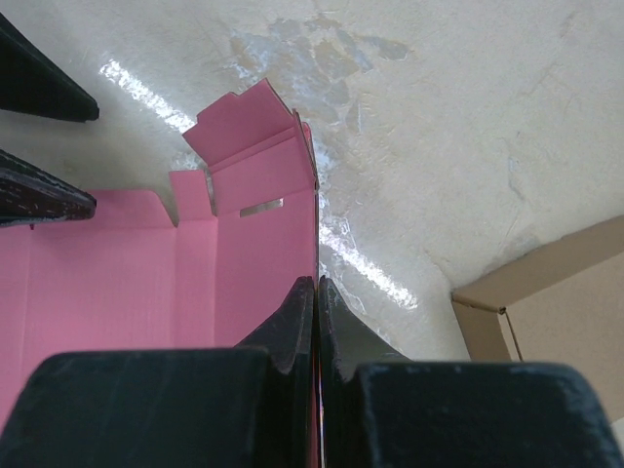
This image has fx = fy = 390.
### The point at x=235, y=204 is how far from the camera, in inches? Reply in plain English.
In this image, the depth of the point at x=235, y=204 is roughly 7.7 in.

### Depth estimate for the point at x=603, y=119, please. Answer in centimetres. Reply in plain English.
The range from the camera to the point at x=603, y=119 is 28.3 cm.

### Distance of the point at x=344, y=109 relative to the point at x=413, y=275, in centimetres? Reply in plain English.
The distance from the point at x=413, y=275 to the point at x=344, y=109 is 11.7 cm.

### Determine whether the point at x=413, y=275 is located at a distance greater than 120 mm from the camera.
yes

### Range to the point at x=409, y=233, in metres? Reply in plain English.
The point at x=409, y=233 sits 0.254 m from the camera.

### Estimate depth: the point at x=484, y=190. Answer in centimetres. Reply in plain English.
The point at x=484, y=190 lies at roughly 26.4 cm from the camera.

